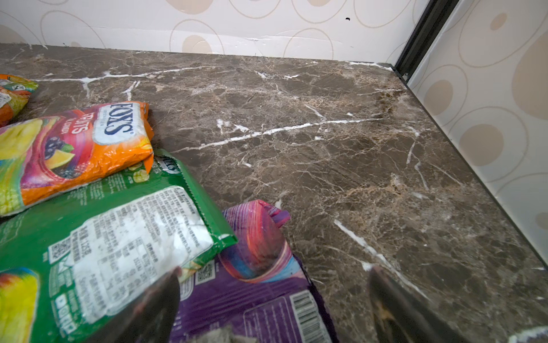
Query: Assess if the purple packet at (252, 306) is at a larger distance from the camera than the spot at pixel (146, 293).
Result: yes
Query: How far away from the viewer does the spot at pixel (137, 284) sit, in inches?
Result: The spot at pixel (137, 284) sits about 3.9 inches away.
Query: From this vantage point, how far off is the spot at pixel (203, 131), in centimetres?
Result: Approximately 23.3 centimetres.
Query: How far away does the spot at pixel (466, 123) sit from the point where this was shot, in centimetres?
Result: Roughly 30.2 centimetres.
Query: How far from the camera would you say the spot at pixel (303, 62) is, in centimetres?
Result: The depth is 35.1 centimetres.
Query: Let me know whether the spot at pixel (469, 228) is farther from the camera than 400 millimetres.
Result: no
